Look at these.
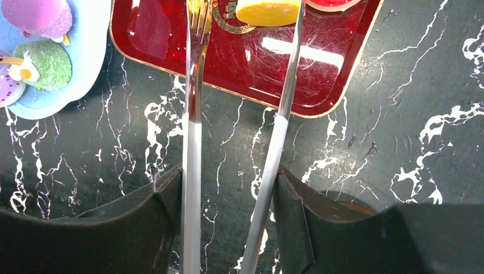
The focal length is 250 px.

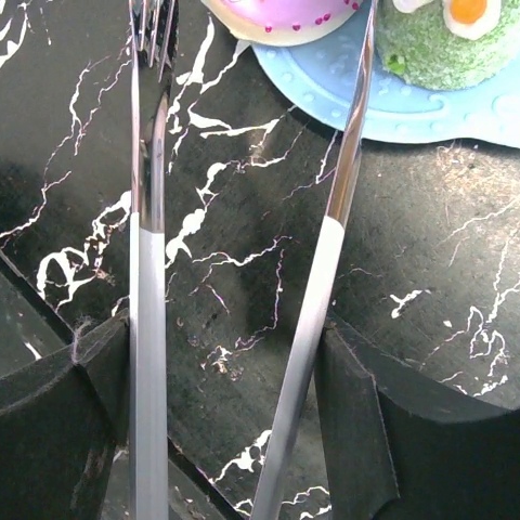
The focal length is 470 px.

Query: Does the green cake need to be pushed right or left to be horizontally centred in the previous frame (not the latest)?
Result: right
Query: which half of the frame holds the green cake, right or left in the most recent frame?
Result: right
